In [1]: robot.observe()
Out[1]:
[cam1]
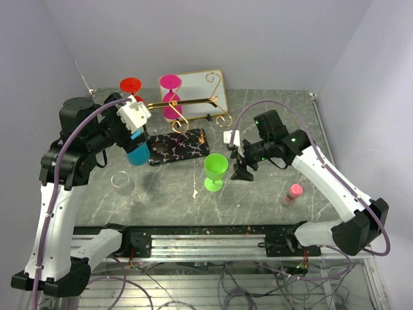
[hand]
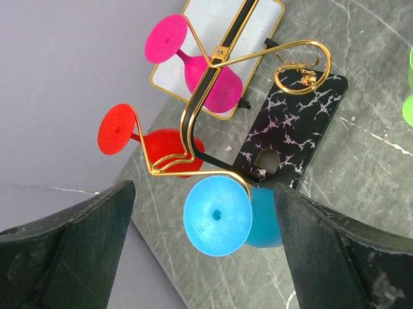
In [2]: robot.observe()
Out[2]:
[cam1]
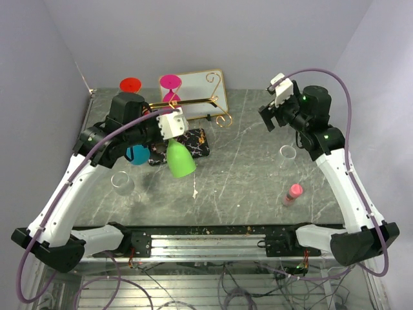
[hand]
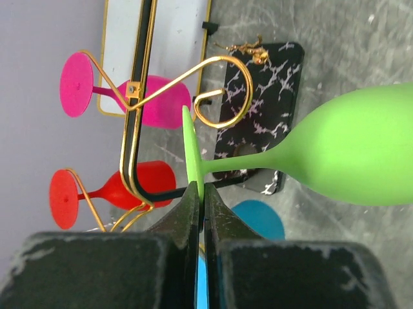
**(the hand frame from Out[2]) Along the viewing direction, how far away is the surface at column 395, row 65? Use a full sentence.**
The surface at column 395, row 65 is at a depth of 34.8 centimetres.

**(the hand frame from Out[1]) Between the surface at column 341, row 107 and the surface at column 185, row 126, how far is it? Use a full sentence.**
A string stretched from the surface at column 185, row 126 to the surface at column 341, row 107 would measure 33.4 centimetres.

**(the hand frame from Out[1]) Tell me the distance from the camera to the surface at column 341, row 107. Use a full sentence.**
The camera is separated from the surface at column 341, row 107 by 47.4 centimetres.

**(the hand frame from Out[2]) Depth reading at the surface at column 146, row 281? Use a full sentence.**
By my estimate, the surface at column 146, row 281 is 3.2 centimetres from the camera.

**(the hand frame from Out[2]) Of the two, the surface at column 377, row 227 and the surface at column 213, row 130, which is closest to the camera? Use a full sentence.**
Of the surface at column 377, row 227 and the surface at column 213, row 130, the one in front from the camera's view is the surface at column 377, row 227.

